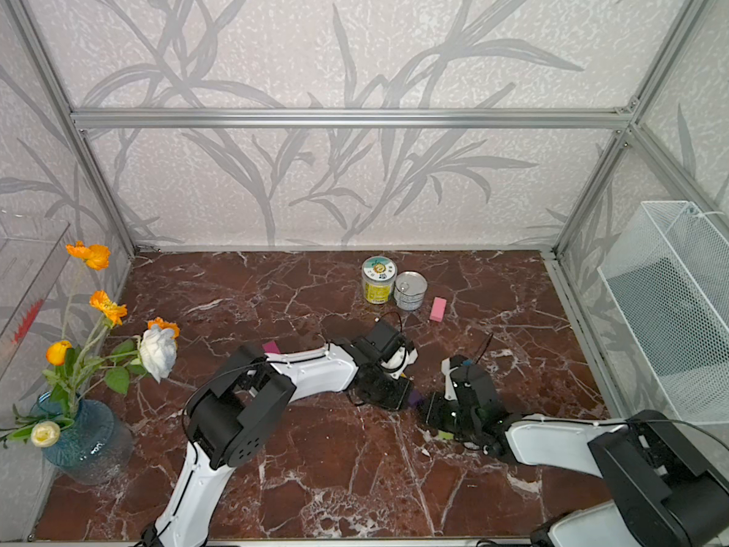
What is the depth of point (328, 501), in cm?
82.7
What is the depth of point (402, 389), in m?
0.848
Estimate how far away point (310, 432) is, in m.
0.911
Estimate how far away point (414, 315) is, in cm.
109.6
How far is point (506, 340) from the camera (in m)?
1.049
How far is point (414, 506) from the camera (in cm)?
82.0
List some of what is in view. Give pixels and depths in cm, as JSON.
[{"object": "silver tin can", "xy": [410, 285], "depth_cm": 107.9}, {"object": "yellow green labelled tin can", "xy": [378, 271], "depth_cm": 106.9}, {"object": "white wire basket", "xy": [663, 275], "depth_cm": 93.4}]
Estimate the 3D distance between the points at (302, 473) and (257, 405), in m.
0.384
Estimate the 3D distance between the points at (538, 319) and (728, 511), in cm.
67.4
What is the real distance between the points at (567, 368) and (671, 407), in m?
0.280
